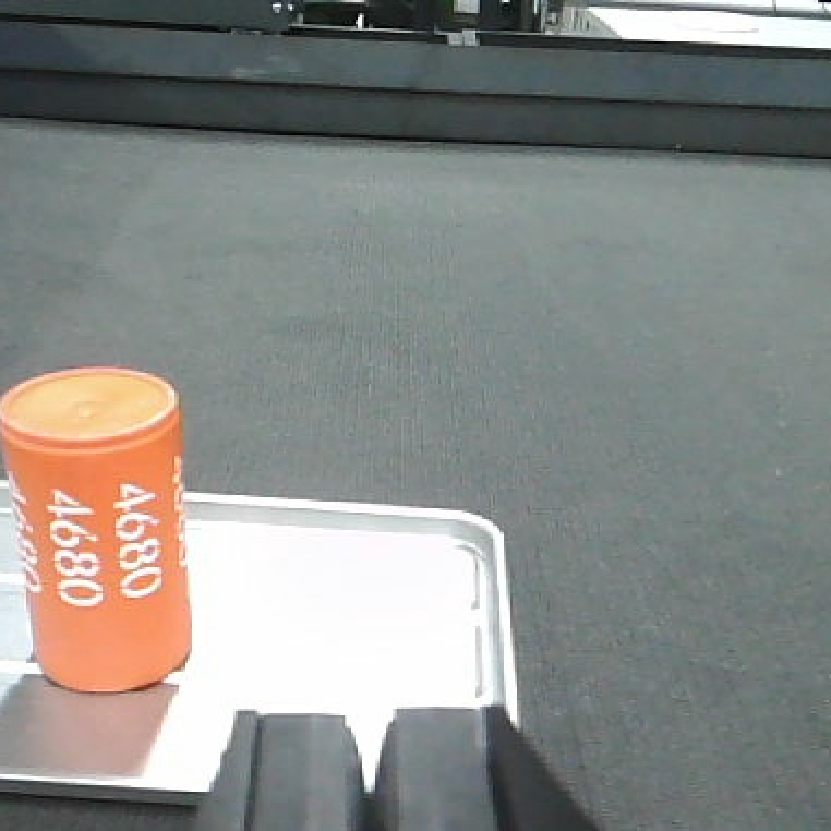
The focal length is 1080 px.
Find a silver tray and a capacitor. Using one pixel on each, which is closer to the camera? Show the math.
Silver tray: pixel (317, 609), depth ≈ 34.0 cm
Capacitor: pixel (94, 531), depth ≈ 27.9 cm
Compare the depths: 27.9 < 34.0
Closer: capacitor
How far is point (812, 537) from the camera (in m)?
0.399
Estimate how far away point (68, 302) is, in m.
0.576
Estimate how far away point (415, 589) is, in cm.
35.3
